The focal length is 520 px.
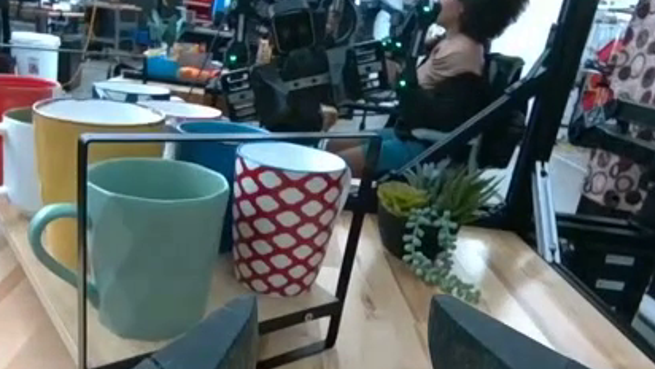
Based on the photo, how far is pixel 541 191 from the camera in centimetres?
72.0

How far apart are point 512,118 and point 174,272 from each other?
0.58 m

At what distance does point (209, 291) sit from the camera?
0.34m

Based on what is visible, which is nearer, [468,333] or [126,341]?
[468,333]

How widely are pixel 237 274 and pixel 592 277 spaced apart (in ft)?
2.00

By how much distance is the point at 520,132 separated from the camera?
0.75 metres

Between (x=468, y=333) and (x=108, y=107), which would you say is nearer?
(x=468, y=333)

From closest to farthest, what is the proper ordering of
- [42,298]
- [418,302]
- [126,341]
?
[126,341] < [42,298] < [418,302]

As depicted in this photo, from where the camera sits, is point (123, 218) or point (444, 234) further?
point (444, 234)

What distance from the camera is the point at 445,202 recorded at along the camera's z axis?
58.6cm

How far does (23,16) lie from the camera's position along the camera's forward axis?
14.666 feet

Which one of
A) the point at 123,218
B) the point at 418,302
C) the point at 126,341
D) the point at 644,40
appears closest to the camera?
the point at 123,218

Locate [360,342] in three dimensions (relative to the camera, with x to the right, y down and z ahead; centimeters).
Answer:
(2.7, 13.4, 42.9)

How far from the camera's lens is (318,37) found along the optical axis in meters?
0.58

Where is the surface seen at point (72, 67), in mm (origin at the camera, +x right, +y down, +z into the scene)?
(-2284, -1040, 4586)

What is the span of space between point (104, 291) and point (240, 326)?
25.1 centimetres

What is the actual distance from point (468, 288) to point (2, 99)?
50.5cm

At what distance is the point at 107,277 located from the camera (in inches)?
11.63

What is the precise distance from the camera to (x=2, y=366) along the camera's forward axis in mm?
328

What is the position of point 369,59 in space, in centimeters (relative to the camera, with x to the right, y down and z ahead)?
(4.7, -14.0, 60.1)

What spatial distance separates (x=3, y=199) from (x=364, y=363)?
14.35 inches

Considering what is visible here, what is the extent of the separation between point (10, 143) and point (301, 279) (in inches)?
10.84

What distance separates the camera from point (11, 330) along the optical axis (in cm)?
36.7
